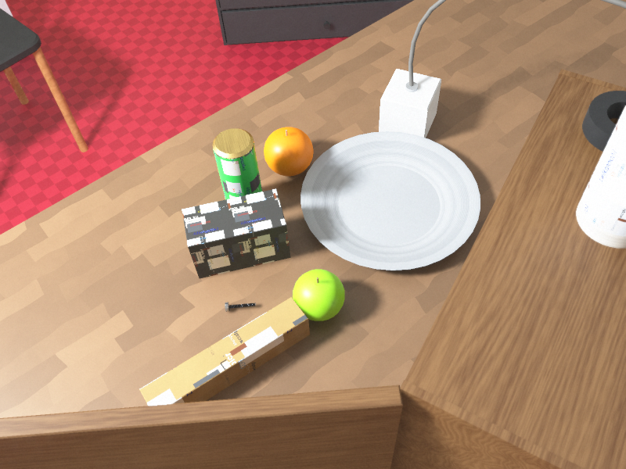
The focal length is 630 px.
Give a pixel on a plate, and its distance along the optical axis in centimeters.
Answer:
(390, 201), 90.2 centimeters

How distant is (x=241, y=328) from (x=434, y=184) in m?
0.36

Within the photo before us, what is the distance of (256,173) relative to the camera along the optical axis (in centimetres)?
84.1

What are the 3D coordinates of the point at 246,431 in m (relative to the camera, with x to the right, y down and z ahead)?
(-0.045, 0.133, 0.427)

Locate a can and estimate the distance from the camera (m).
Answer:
(237, 162), 0.800 m

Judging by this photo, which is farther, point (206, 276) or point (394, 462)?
point (206, 276)

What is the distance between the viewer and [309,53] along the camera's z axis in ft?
8.09

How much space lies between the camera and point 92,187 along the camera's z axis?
0.95m

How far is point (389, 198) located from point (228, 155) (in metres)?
0.25

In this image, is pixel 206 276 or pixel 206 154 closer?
pixel 206 276

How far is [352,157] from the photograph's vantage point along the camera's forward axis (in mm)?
944

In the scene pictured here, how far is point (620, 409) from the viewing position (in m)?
0.40

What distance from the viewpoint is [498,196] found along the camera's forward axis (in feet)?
1.66

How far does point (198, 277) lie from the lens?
84.5cm

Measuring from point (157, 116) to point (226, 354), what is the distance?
1731mm

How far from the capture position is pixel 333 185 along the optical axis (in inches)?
36.16

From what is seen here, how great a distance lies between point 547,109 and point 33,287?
0.68m

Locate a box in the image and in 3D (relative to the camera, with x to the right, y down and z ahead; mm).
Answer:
(236, 233), at (-96, -1, 791)

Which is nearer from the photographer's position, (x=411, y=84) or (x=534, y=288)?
(x=534, y=288)

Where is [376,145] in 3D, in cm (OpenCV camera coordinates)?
(9.6, -13.4, 95.2)
